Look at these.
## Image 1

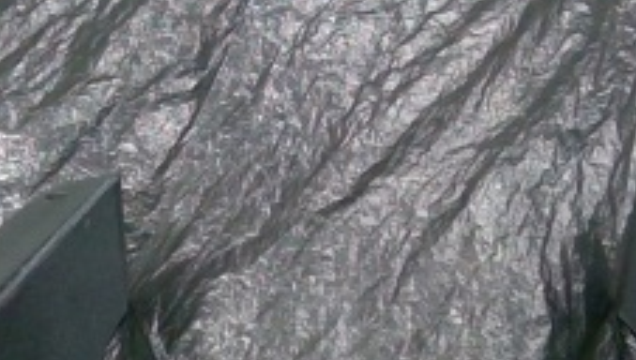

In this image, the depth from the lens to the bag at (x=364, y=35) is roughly 0.127 metres.
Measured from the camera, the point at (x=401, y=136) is 0.118 metres away.
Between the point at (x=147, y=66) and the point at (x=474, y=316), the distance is 0.079 metres.
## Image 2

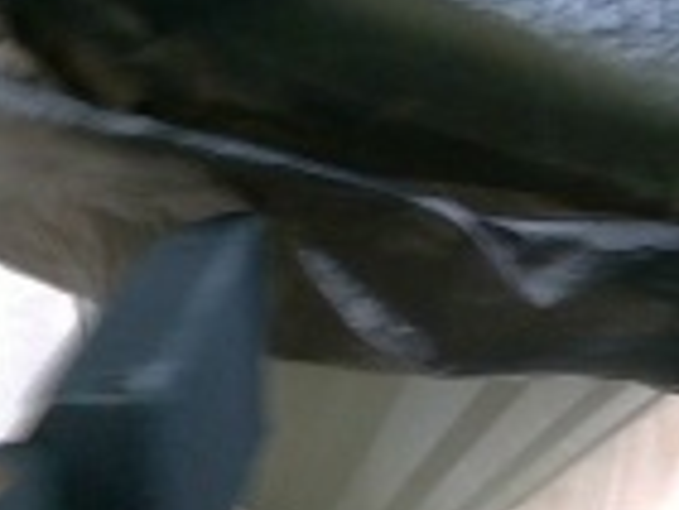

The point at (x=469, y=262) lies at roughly 0.095 metres from the camera.
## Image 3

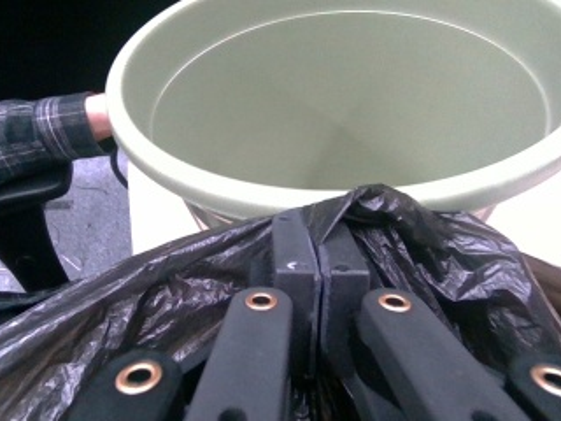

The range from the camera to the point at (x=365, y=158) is 0.285 metres.
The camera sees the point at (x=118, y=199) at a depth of 1.341 metres.
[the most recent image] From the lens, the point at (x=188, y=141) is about 0.227 metres away.
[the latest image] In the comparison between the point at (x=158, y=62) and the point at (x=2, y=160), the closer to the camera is the point at (x=158, y=62).
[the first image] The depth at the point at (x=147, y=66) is 0.124 metres.
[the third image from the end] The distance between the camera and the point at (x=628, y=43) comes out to 0.126 metres.
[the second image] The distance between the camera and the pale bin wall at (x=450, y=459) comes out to 0.209 metres.
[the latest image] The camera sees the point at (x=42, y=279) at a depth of 0.569 metres.
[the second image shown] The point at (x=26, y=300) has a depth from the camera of 0.287 metres.
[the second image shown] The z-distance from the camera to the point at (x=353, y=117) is 0.093 metres.
